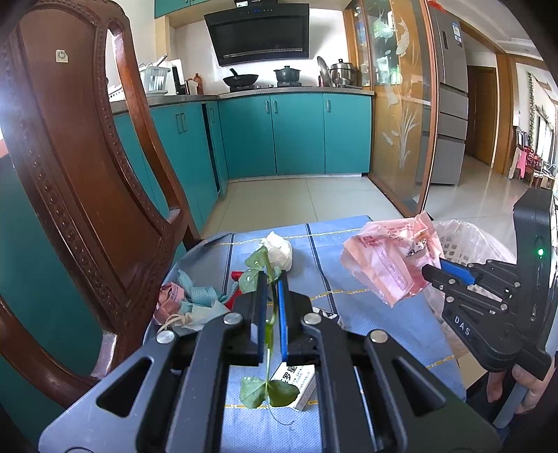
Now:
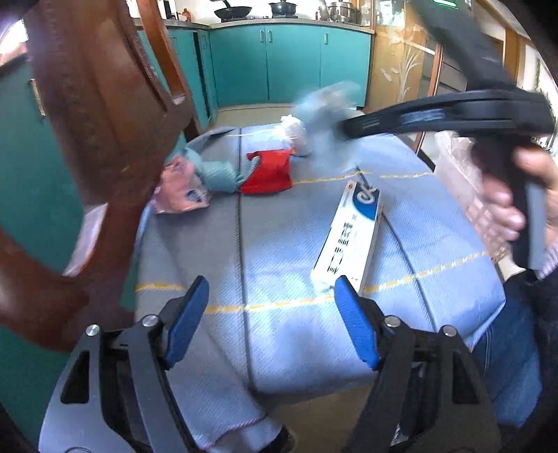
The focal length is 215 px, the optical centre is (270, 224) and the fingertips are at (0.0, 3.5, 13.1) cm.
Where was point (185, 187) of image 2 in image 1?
[177, 309]
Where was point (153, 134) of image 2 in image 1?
[149, 264]
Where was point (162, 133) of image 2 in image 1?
[158, 259]
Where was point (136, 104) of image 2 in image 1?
[132, 239]
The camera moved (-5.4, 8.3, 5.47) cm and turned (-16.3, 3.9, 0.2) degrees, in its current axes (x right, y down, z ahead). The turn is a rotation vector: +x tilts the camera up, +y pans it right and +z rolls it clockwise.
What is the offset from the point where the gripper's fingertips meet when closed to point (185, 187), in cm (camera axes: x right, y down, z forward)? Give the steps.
Same point in image 1: (177, 309)
Lens distortion: too large to triangulate
Estimated depth ~ 22.0 cm
Right of the camera ~ -9.3 cm
Down from the camera ~ -4.0 cm
Offset = (right, down, depth) - fingertips = (-9.3, -4.0, 22.0) - (0.0, 3.5, 13.1) = (-9.3, -7.5, 8.9) cm
Is that point where the fingertips would close? no
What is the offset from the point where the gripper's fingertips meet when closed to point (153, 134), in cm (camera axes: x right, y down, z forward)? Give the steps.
Same point in image 1: (149, 264)
Lens distortion: too large to triangulate
Estimated depth ~ 19.7 cm
Right of the camera ~ -13.0 cm
Down from the camera ~ -9.9 cm
Offset = (right, down, depth) - fingertips = (-13.0, -9.9, 19.7) - (0.0, 3.5, 13.1) = (-13.0, -13.4, 6.6) cm
Is that point where the fingertips would close? no
